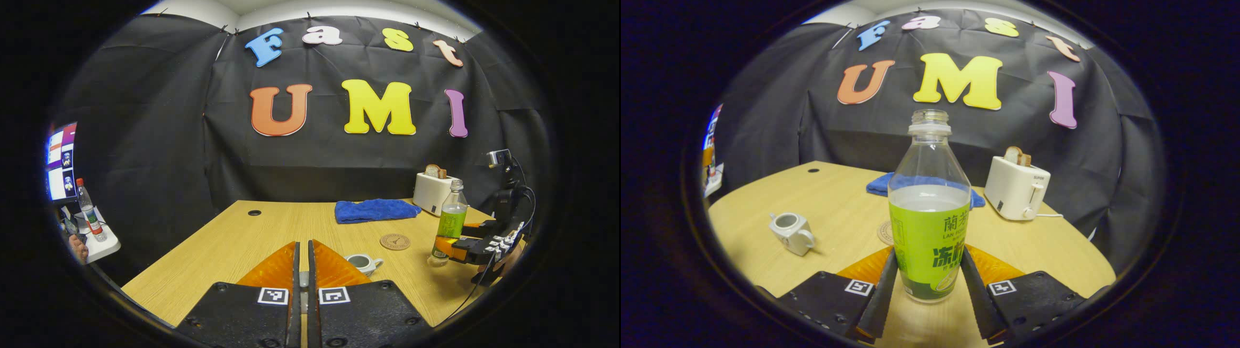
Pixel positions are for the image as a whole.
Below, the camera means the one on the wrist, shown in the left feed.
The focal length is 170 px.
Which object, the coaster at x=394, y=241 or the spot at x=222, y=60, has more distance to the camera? The spot at x=222, y=60
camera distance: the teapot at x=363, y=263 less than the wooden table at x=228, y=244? Yes
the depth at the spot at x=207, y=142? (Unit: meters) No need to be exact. ~0.75 meters
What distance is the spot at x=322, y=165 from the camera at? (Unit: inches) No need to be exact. ~29 inches
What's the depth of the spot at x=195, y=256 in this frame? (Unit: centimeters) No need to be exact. ~29 centimeters
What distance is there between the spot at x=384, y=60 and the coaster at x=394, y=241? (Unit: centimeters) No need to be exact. ~94 centimeters
